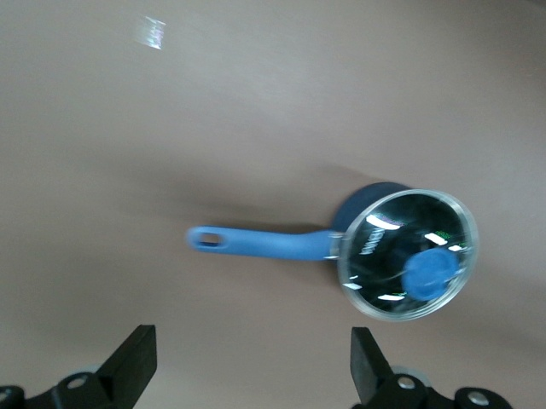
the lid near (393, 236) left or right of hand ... right
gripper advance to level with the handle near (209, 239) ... 22.6 centimetres
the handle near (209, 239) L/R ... left
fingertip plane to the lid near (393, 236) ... 23.6 centimetres
